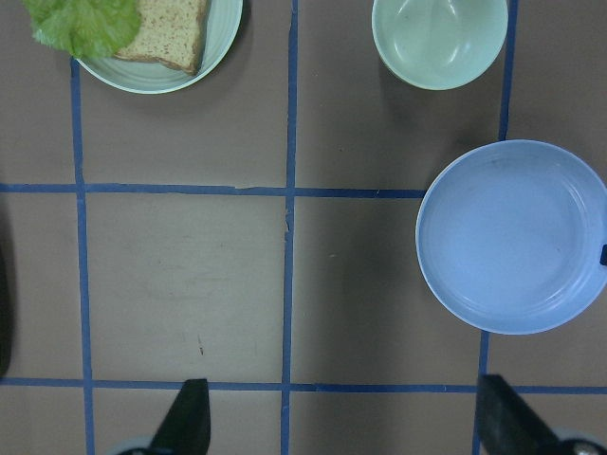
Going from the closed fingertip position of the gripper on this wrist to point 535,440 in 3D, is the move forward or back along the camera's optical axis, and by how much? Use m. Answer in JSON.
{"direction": "back", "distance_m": 0.050}

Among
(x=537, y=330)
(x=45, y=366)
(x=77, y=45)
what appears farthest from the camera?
(x=45, y=366)

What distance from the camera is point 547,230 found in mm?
512

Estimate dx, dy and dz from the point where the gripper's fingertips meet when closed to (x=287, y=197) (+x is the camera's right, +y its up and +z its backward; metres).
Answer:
(-0.035, 0.092, -0.349)

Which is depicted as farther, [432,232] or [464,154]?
[432,232]

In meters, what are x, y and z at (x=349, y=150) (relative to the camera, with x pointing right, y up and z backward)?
(0.048, 0.088, -0.503)

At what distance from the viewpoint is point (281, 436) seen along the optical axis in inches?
21.57

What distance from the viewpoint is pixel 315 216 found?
20.19 inches

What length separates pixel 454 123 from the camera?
19.74 inches

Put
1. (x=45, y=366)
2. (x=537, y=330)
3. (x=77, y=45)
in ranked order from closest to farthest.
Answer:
(x=77, y=45) → (x=537, y=330) → (x=45, y=366)

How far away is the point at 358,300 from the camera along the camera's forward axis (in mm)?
527

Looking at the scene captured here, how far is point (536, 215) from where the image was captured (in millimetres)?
510

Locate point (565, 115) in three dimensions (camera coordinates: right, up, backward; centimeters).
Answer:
(29.6, 12.8, -50.2)

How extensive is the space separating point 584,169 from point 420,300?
22.8 cm

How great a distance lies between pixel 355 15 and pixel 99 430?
0.582 meters

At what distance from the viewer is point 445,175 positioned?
0.480 m

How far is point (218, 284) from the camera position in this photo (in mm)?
522

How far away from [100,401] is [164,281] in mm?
175

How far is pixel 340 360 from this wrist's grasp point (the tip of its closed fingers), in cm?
39.1

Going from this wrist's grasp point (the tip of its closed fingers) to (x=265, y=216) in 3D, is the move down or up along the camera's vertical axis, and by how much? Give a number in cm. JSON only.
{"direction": "up", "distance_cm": 7.0}

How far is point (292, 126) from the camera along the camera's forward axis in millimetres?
499

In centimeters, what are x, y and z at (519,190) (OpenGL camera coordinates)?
(24.4, 4.2, -50.5)

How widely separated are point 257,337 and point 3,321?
30.5 cm

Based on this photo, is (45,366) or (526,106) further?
(45,366)

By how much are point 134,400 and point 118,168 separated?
284mm

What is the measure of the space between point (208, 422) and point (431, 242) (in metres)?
0.403

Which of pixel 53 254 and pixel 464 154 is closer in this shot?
pixel 464 154
